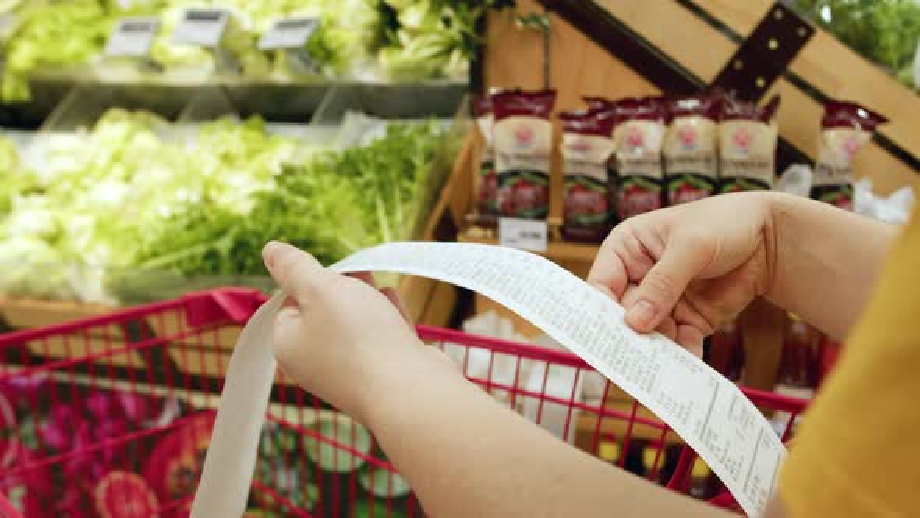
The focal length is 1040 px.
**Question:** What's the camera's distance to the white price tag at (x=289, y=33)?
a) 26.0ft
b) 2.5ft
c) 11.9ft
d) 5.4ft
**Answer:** d) 5.4ft

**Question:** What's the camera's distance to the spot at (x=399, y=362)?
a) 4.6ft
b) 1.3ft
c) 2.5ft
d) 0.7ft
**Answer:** c) 2.5ft

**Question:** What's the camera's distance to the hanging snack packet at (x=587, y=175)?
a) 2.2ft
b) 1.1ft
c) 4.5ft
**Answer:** c) 4.5ft

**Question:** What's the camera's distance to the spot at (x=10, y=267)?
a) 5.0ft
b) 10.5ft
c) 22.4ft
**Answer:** a) 5.0ft

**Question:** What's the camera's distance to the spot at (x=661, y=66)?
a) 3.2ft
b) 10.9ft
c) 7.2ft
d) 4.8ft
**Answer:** d) 4.8ft

